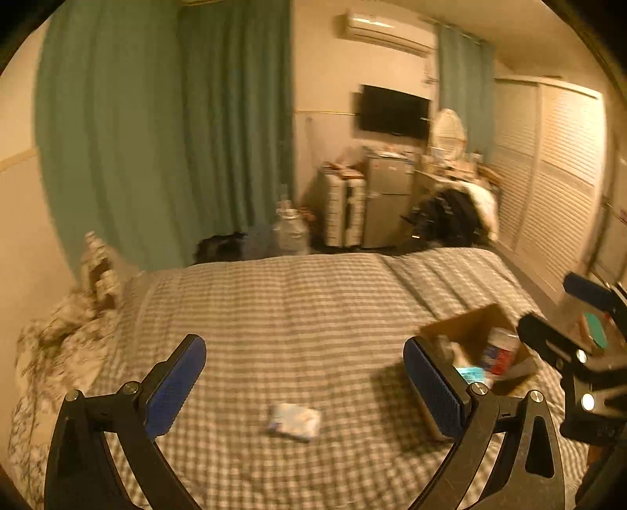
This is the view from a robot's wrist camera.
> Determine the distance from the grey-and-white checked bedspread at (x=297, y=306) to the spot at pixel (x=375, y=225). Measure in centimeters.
161
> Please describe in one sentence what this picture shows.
The picture shows a bedroom seen from behind robotic gripper jaws, with a small packet and an open cardboard box on a checked bedspread, and green curtains, a wall-mounted screen and louvred doors in the background.
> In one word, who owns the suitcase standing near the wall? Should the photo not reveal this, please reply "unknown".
Unknown
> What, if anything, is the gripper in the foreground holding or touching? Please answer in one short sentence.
The gripper does not appear to be holding anything, as its jaws are open and empty.
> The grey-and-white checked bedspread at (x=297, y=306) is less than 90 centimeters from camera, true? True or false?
True
